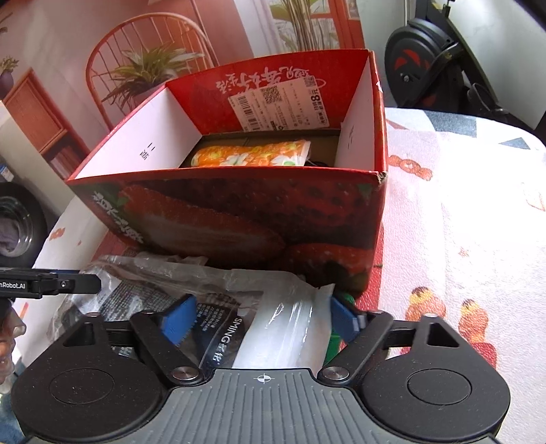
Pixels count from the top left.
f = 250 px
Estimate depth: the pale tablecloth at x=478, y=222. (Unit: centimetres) Approximately 19.5 cm.
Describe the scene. An open red box with a white inner side sits on a pale, patterned tablecloth, with an orange packet inside it. In front of it are crumpled plastic packets in black, white and clear, close to the dark gripper at the bottom. Behind the table are a potted plant, a round-backed wicker-style chair and some black equipment.
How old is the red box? Can't tell from the photo.
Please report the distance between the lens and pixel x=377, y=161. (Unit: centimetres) Approximately 11.0 cm.
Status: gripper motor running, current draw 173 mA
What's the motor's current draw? The motor is drawing 173 mA.
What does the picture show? A black gripper with blue-tipped fingers is reaching toward plastic packets beside an open red box on a table.
